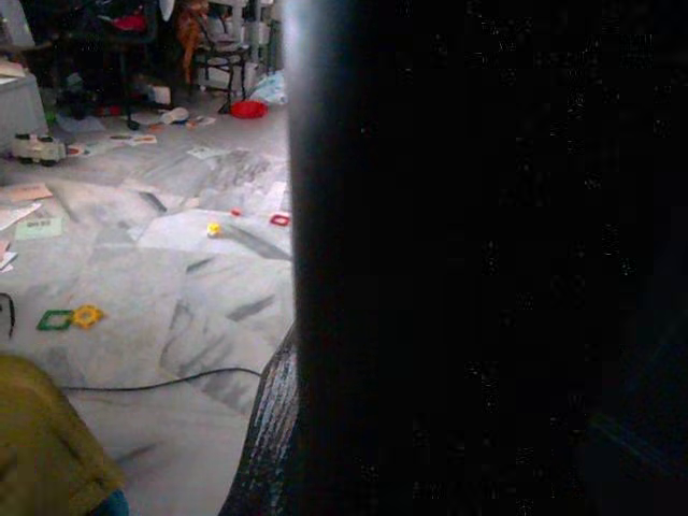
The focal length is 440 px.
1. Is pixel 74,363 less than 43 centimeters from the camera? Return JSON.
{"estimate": false}
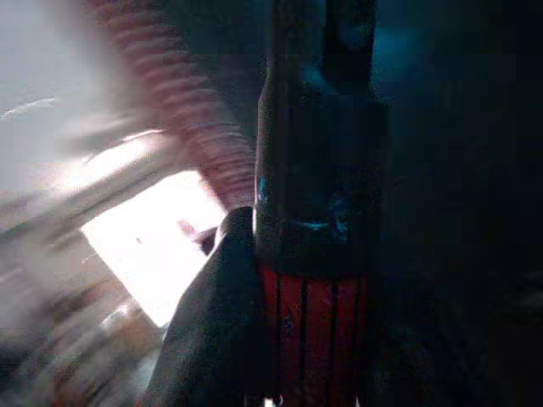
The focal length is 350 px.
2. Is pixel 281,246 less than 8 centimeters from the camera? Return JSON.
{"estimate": true}
